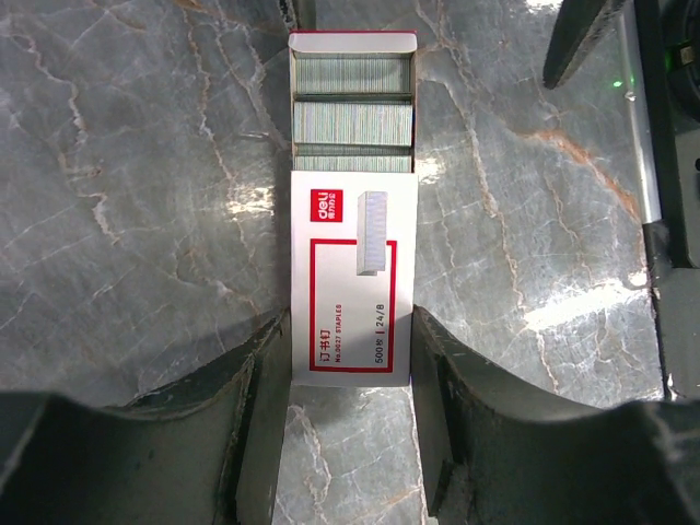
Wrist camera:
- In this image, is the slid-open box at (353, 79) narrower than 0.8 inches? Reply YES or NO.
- NO
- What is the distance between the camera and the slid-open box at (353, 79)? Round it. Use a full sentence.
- The slid-open box at (353, 79) has a depth from the camera of 13 centimeters.
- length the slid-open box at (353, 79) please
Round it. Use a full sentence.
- The actual length of the slid-open box at (353, 79) is close to 11 centimeters.
